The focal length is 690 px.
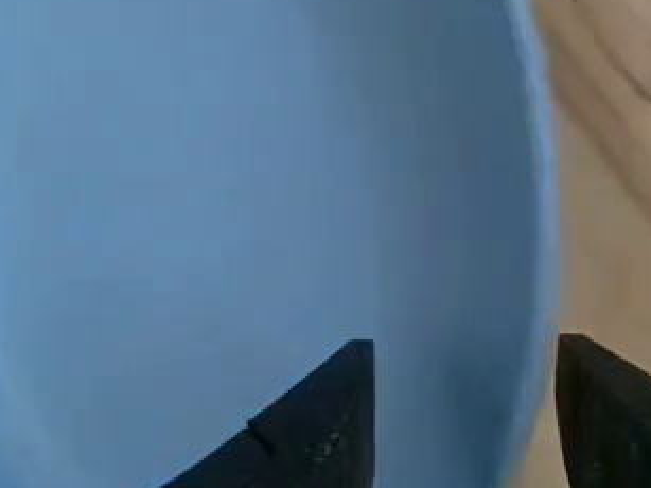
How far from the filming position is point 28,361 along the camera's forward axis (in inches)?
7.65

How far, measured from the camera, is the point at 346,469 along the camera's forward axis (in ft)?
0.246

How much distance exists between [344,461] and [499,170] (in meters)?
0.055

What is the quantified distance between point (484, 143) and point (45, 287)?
5.18 inches

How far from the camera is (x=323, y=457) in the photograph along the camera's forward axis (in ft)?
0.218

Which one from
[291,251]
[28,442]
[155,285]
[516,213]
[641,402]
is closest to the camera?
[641,402]

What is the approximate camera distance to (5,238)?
0.644 ft

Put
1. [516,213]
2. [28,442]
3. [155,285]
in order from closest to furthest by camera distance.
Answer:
1. [516,213]
2. [155,285]
3. [28,442]

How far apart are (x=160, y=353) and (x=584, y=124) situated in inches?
4.37

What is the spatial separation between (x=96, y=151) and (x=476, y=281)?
10.5 centimetres

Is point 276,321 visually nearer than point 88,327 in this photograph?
Yes

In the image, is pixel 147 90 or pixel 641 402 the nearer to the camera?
pixel 641 402

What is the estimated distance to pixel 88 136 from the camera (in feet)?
0.576

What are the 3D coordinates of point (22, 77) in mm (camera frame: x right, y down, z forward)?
(-76, -42, 184)

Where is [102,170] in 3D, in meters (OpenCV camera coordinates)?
(-0.053, -0.018, 0.174)

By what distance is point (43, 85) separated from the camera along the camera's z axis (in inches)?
7.15

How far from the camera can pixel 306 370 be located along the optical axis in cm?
14.3

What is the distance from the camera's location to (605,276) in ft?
0.367

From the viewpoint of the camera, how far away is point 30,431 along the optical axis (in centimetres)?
19.2

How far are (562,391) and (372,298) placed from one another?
45mm

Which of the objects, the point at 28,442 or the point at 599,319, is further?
the point at 28,442

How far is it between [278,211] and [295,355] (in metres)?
0.030

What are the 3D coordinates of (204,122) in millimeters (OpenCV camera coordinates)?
(-26, -26, 154)
